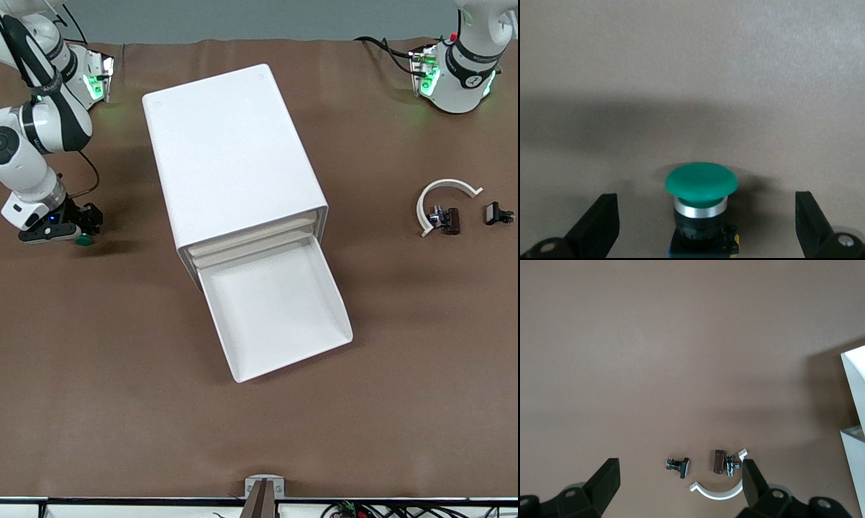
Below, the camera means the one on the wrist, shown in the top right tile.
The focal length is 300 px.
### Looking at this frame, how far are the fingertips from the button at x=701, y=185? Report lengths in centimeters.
1.6 centimeters

